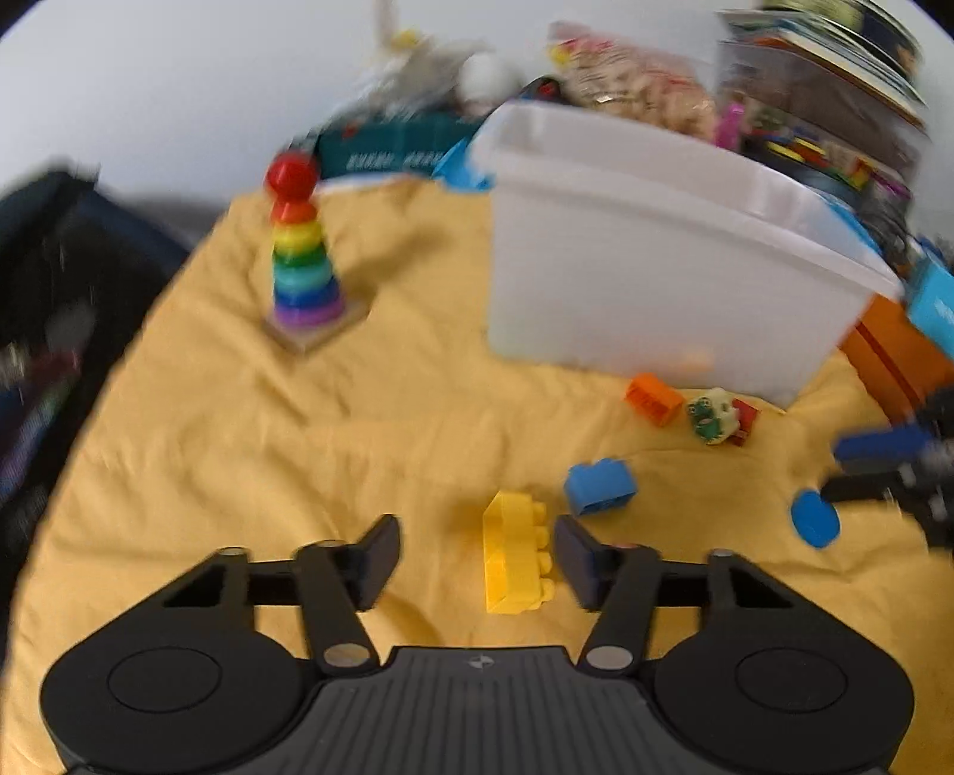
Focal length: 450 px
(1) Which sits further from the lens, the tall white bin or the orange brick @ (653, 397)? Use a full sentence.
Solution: Of the orange brick @ (653, 397) and the tall white bin, the one farther from the camera is the orange brick.
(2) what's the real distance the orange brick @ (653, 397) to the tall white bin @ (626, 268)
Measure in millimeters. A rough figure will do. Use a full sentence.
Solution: The estimated distance from the tall white bin to the orange brick @ (653, 397) is 78 mm.
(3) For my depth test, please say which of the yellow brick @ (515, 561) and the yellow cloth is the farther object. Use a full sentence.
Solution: Comparing how far the yellow brick @ (515, 561) and the yellow cloth are from the camera, the farther is the yellow cloth.
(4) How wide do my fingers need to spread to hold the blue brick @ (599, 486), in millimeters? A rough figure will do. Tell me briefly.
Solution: The blue brick @ (599, 486) is approximately 24 mm in width.
